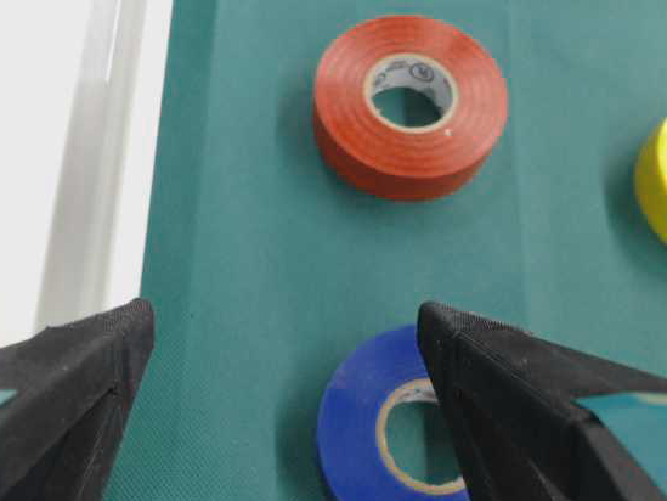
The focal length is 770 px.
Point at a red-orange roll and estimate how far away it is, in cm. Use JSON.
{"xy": [393, 161], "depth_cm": 28.3}
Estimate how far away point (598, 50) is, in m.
0.330
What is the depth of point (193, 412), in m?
0.262
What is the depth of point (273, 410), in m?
0.264
